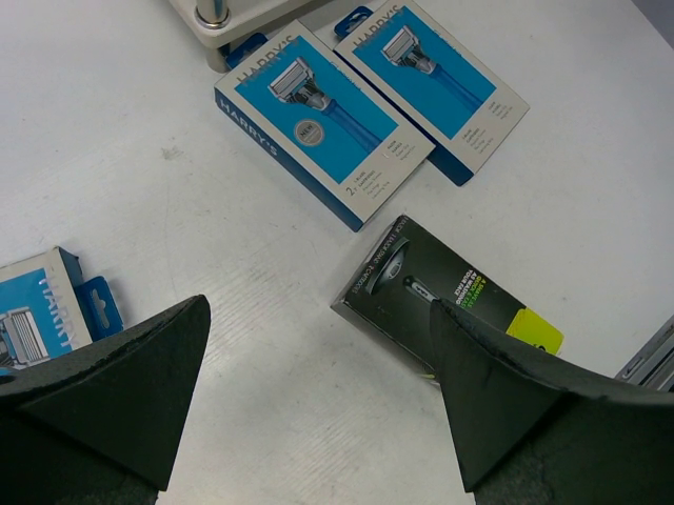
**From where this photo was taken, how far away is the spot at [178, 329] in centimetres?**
around 11.9 cm

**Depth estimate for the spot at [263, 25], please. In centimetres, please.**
around 42.2 cm

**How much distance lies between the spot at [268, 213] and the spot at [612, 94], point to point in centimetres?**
around 45.3 cm

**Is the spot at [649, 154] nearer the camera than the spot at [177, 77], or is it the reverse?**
the spot at [177, 77]

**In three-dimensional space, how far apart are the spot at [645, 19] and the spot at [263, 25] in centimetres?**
around 50.8 cm

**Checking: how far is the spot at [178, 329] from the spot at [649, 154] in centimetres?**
around 59.1 cm

